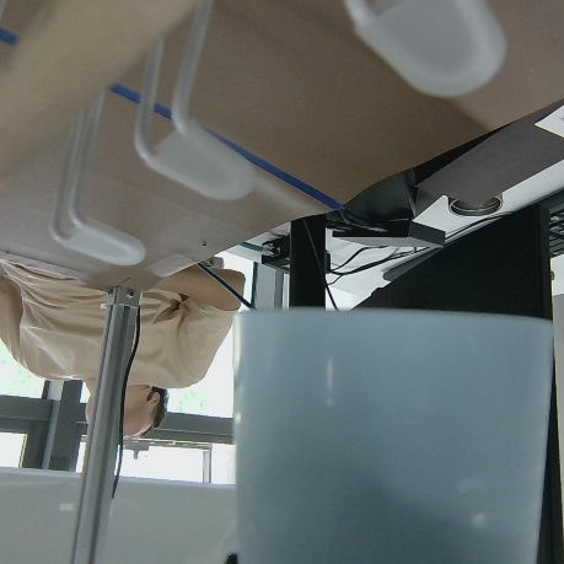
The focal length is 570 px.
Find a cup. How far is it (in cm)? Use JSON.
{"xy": [391, 428], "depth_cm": 11.0}
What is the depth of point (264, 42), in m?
0.319
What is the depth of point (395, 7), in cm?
9.4
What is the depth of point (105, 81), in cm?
8.5
